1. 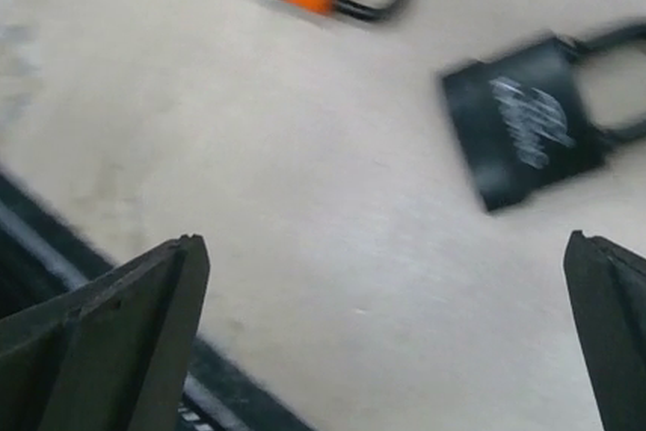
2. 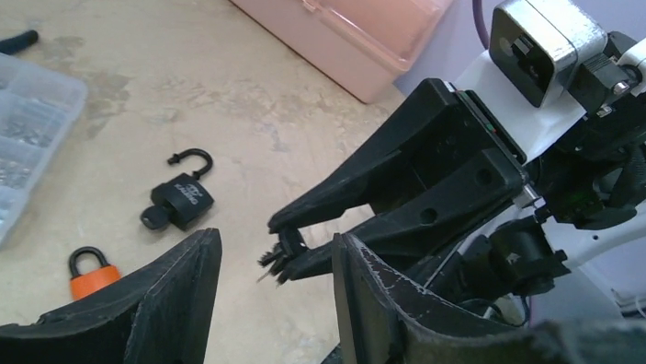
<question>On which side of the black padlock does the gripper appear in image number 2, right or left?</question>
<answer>Right.</answer>
